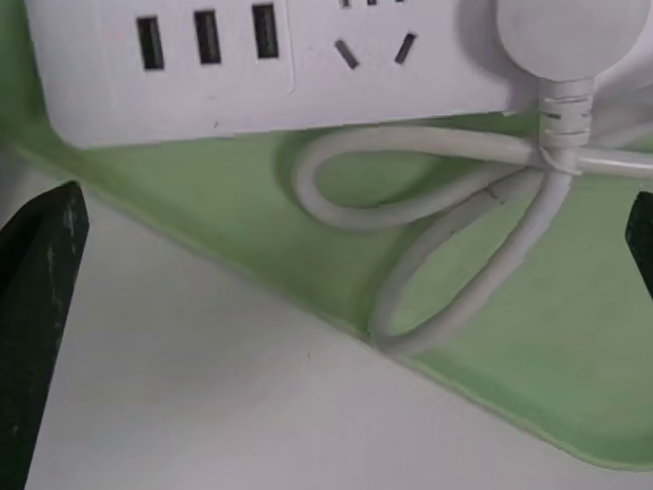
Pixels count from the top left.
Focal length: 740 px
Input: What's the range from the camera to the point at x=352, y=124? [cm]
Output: about 17.9 cm
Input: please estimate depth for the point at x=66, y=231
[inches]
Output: about 4.5 in
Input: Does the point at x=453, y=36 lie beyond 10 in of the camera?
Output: no
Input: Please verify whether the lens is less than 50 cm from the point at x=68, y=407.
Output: yes
